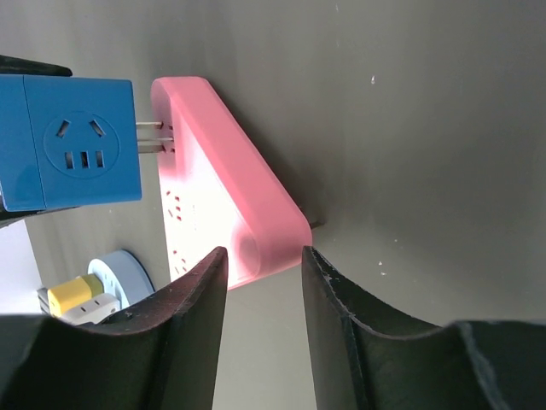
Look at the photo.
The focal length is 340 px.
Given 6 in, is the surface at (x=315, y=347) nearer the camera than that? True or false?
true

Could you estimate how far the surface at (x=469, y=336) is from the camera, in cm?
3 cm

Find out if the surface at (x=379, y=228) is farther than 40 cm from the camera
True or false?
false

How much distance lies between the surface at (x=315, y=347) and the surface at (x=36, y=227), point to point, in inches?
27 in

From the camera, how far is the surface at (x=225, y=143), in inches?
7 in

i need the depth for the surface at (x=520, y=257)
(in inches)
5 in

